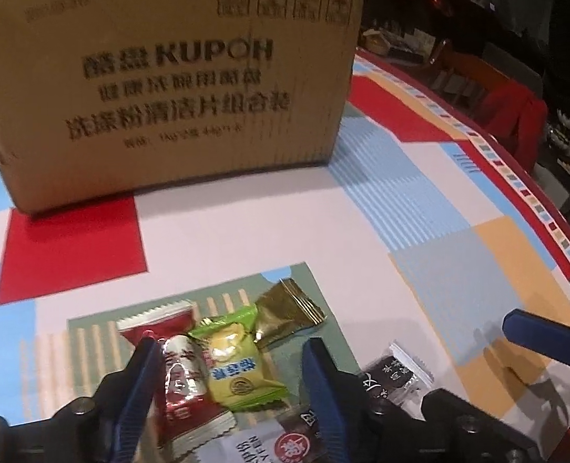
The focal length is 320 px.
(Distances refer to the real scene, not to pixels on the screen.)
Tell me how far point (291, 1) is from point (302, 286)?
157 mm

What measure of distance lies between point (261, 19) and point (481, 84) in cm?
77.5

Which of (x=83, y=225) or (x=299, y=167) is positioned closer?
(x=83, y=225)

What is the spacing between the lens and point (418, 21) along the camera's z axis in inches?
84.00

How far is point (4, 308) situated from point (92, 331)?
0.198 feet

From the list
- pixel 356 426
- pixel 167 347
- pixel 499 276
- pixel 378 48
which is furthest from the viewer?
pixel 378 48

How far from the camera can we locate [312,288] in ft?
0.562

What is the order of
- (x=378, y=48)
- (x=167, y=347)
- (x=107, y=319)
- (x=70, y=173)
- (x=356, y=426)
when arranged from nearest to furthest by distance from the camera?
(x=356, y=426)
(x=167, y=347)
(x=107, y=319)
(x=70, y=173)
(x=378, y=48)

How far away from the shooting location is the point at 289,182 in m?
0.229

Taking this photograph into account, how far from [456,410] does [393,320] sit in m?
0.077

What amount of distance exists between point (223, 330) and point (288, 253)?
0.072 m

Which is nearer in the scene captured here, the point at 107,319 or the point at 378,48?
the point at 107,319

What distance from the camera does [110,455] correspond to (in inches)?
2.09

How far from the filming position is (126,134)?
0.161 meters

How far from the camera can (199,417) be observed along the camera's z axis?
0.107 meters

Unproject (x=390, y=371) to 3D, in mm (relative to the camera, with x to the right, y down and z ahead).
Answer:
(49, 60, 128)

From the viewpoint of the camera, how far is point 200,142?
0.615 feet

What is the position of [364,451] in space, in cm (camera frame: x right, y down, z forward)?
(2.2, 5.3, 6.6)

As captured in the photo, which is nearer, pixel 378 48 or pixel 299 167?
pixel 299 167

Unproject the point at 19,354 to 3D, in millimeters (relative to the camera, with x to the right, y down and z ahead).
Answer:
(-129, 59, 110)

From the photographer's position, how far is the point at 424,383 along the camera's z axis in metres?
0.128

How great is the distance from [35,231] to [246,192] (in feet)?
0.472

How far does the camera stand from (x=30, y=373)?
106 millimetres
